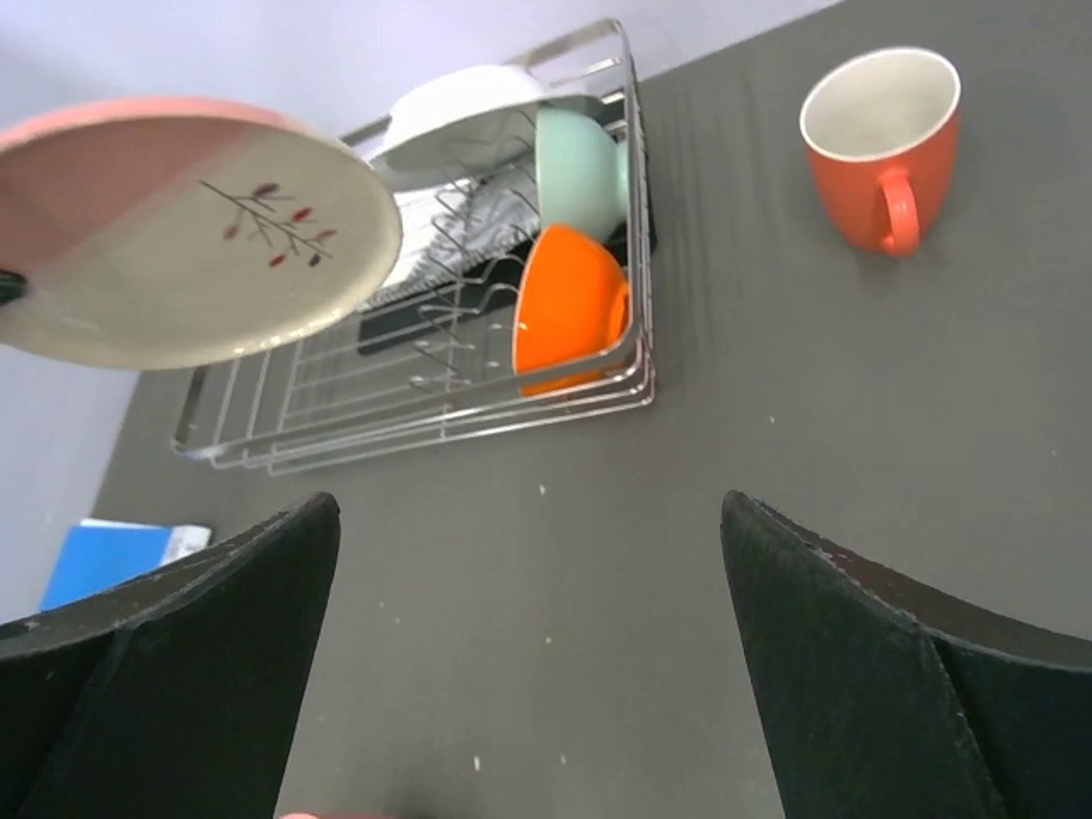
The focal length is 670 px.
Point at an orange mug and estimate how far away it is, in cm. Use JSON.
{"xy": [881, 115], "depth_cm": 41.5}
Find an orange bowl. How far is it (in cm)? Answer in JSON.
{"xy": [574, 290], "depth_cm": 39.5}
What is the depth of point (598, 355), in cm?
38.8
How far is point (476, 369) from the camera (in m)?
0.570
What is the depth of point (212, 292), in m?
0.363
